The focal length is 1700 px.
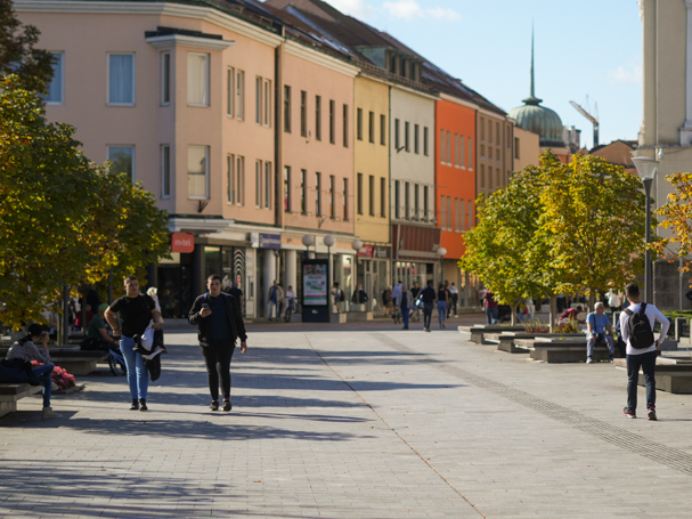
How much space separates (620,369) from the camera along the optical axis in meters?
34.6

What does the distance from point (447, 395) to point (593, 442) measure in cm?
880

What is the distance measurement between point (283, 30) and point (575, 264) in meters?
40.5

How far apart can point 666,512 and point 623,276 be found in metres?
29.3

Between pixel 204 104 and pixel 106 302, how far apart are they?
22804 mm

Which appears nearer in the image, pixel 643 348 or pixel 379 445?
pixel 379 445

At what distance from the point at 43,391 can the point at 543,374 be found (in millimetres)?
13231

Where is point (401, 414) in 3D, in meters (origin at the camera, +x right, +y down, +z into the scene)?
(0.75, 2.07, 22.82)

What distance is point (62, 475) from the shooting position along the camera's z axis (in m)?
15.3

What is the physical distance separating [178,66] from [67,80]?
4.63 m

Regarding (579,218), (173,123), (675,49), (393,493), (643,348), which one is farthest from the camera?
(173,123)

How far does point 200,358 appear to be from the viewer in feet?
135

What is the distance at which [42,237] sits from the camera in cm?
2756

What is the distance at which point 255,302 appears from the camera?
76.3m

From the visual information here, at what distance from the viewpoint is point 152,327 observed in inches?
938

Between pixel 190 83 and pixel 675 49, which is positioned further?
pixel 190 83

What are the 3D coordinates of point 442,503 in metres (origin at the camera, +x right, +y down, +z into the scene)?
(0.75, 1.87, 13.10)

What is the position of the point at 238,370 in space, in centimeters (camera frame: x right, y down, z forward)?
(-219, 227, 3538)

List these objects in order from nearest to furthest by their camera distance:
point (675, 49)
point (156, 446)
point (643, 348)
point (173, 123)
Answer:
point (156, 446), point (643, 348), point (675, 49), point (173, 123)

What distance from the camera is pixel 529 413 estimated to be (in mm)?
22638

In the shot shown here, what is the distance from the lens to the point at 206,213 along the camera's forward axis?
2819 inches

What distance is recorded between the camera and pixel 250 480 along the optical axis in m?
14.8

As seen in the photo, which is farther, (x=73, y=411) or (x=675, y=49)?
(x=675, y=49)
